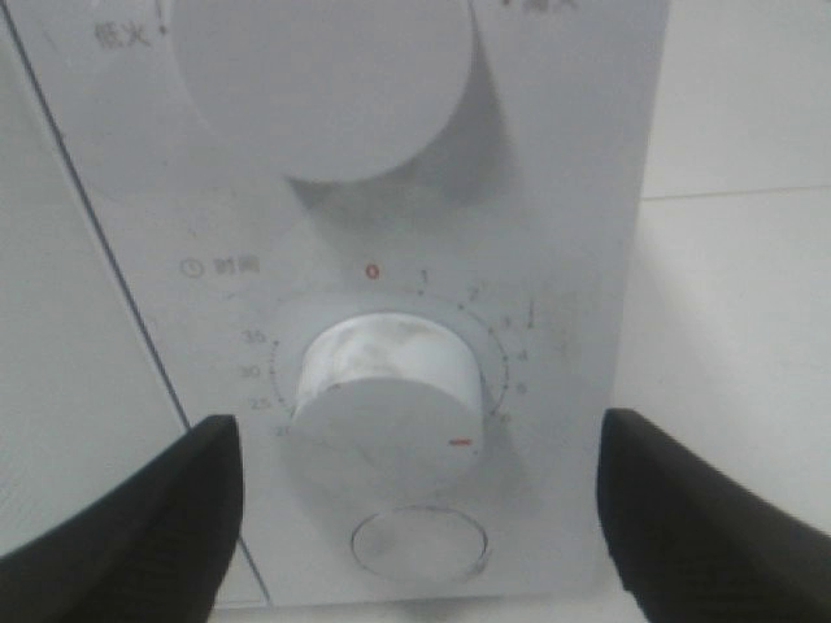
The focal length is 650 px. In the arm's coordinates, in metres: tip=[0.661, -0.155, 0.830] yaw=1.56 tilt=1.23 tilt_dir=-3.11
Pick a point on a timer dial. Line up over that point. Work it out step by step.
Timer dial: pixel (391, 409)
Going straight down, the gripper lands at: (417, 456)
Gap right in the picture ≈ -0.004 m
Gap up in the picture ≈ 0.002 m
Picture right, in the arm's axes = (cos(yaw), sin(yaw)) = (cos(1.56), sin(1.56)) = (0.011, 1.000)
Picture up, in the arm's axes = (-sin(yaw), cos(yaw)) = (-1.000, 0.011)
Move = gap right × picture right + gap up × picture up = -0.004 × (0.011, 1.000) + 0.002 × (-1.000, 0.011) = (-0.002, -0.004) m
Goal = tip + move = (0.661, -0.155) + (-0.002, -0.004) = (0.659, -0.159) m
Distance to move = √((-0.002)² + (-0.004)²) = 0.004 m
Lined up already (within 0.02 m)? 0.004 < 0.02, so yes
